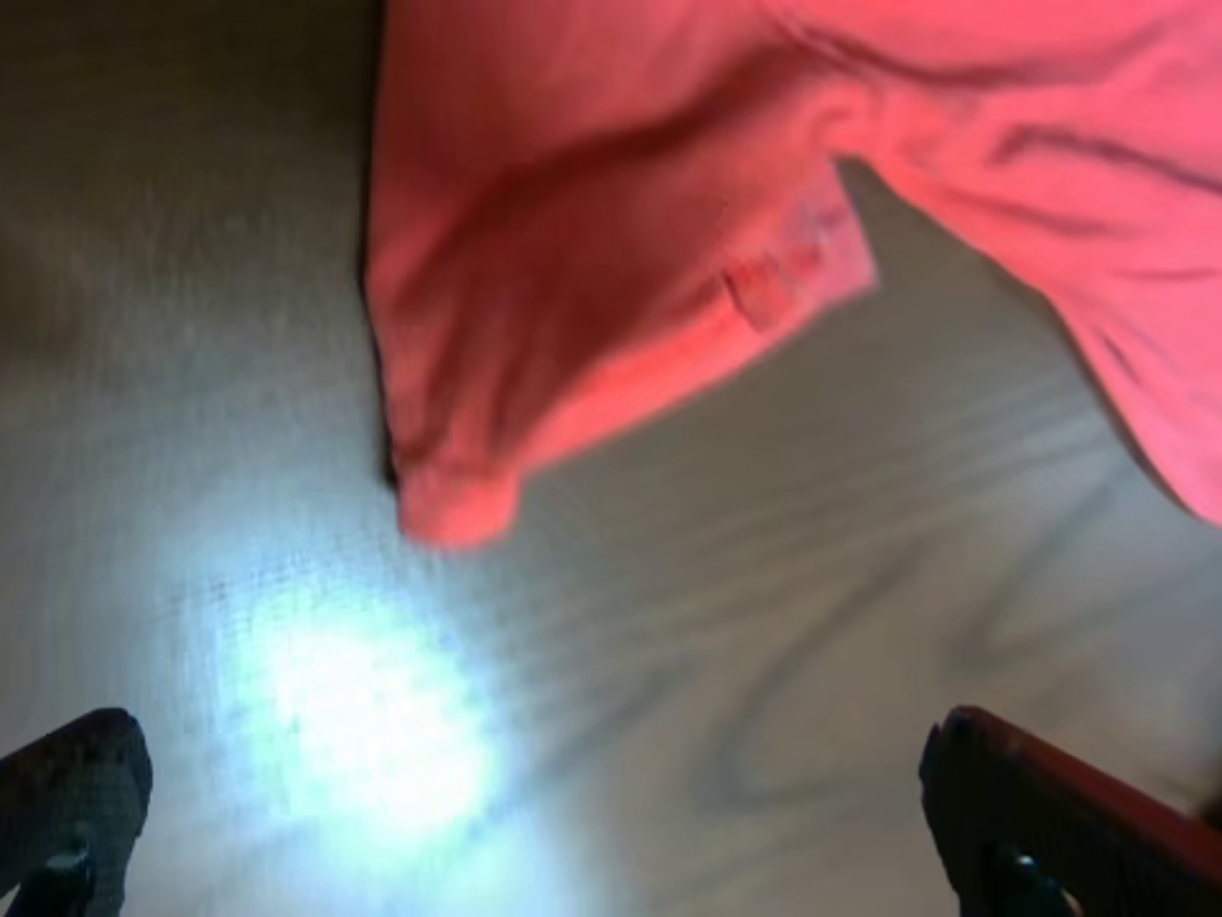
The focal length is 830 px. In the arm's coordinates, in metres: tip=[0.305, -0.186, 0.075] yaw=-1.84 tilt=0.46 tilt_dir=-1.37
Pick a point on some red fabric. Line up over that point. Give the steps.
Red fabric: at (617, 238)
Where the gripper would land: (365, 527)
Offset right in the picture ≈ 0.041 m
Offset up in the picture ≈ 0.057 m
Picture right, in the arm's axes = (cos(yaw), sin(yaw)) = (cos(-1.84), sin(-1.84)) = (-0.266, -0.964)
Picture up, in the arm's axes = (-sin(yaw), cos(yaw)) = (0.964, -0.266)
Move = offset right × picture right + offset up × picture up = 0.041 × (-0.266, -0.964) + 0.057 × (0.964, -0.266) = (0.044, -0.055) m
New position = tip + move = (0.305, -0.186) + (0.044, -0.055) = (0.349, -0.241) m
Distance to move = √(0.044² + (-0.055)²) = 0.070 m
Already lined up (within 0.02 m)? 0.070 ≥ 0.02, so no
